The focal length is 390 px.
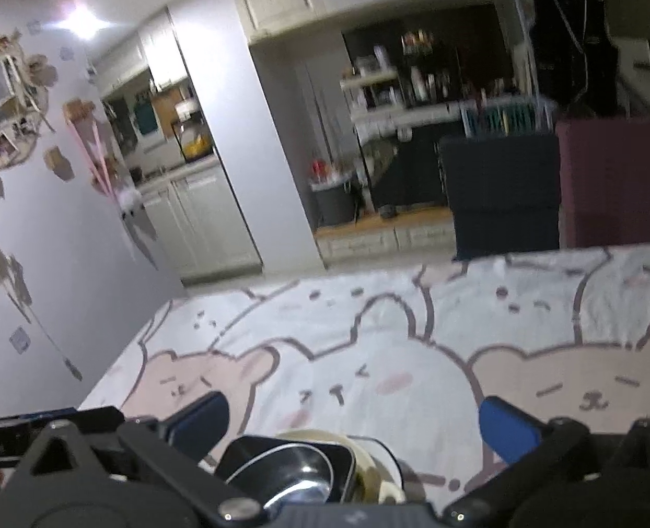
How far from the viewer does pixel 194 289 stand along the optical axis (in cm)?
298.5

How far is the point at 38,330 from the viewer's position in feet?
2.82

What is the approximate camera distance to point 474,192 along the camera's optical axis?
3.891ft

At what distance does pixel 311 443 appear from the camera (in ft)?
1.04

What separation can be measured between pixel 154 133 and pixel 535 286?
3.19 meters

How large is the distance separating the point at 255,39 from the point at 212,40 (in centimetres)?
28.1

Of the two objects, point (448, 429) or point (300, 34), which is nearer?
point (448, 429)

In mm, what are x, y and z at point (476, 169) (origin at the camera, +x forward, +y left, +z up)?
(1137, -469, 307)

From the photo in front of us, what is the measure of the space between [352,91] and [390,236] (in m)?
0.91

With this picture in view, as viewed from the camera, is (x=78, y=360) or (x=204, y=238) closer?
(x=78, y=360)

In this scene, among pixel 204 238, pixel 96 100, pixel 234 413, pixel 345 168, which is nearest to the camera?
pixel 234 413

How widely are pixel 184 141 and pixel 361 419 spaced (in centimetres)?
260.7

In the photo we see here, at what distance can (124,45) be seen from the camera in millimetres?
2171

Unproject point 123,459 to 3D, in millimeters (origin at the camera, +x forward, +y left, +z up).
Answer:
(76, 50, -45)

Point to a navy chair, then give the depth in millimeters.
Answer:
(501, 189), 1139 millimeters

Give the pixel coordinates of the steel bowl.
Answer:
(298, 476)

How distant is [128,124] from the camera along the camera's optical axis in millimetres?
2953

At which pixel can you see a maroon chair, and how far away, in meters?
[622,184], 1.486 meters

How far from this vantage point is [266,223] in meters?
2.51

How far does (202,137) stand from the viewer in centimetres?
241.9
